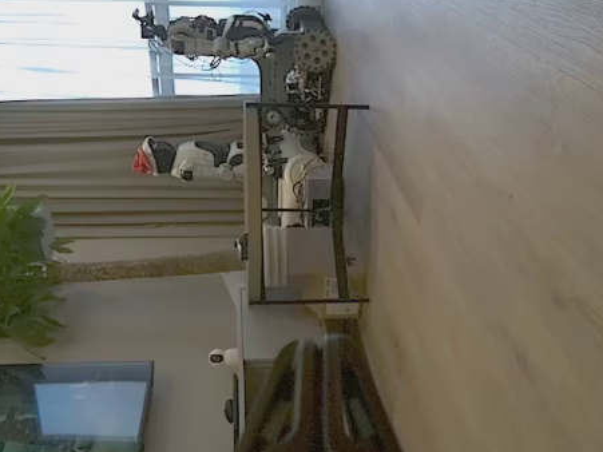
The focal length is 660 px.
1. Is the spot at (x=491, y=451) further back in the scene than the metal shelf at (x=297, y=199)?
no
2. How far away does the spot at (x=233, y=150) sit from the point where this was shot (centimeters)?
358.9 cm
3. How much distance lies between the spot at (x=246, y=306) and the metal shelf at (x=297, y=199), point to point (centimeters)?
65.9 cm
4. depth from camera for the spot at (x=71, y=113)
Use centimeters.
389.0 cm
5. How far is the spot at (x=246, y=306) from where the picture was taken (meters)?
2.661 m
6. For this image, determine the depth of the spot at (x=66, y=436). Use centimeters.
272.4 cm
